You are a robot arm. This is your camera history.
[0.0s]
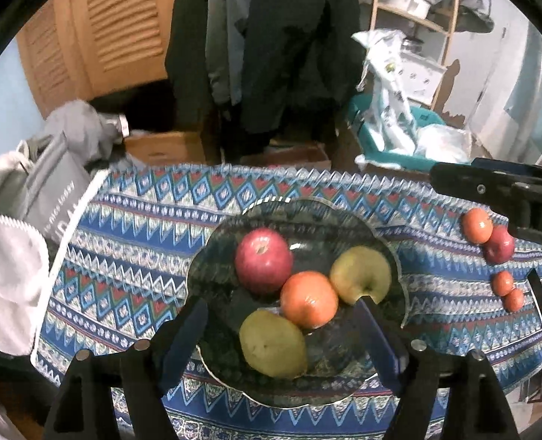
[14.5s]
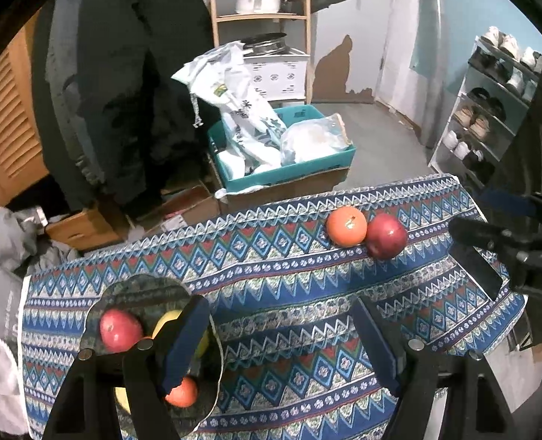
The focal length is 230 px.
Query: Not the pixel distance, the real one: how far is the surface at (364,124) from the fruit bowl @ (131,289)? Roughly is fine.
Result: 156 centimeters
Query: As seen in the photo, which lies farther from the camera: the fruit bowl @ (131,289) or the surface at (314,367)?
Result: The fruit bowl @ (131,289)
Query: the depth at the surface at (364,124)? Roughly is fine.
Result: 137 centimeters
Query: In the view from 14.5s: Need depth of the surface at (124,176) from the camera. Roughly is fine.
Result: 46 centimeters
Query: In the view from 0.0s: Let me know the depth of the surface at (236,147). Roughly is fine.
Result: 76 centimeters
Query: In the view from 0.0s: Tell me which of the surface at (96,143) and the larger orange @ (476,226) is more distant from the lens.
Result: The surface at (96,143)
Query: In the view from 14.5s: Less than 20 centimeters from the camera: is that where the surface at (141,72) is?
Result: No
